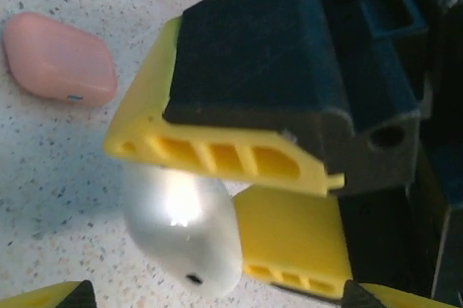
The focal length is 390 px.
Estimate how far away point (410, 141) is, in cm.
6.5
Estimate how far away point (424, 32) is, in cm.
7.1
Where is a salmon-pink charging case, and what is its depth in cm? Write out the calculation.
Location: (58, 61)
Edges: (4, 43), (117, 81)
Size in the image = √((117 - 4)² + (81 - 43)²) = 119 px
Physical size ≈ 5.8 cm
Distance from the camera = focal length × physical size / size in the image = 390 × 5.8 / 119 = 19.0 cm
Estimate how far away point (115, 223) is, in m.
0.195
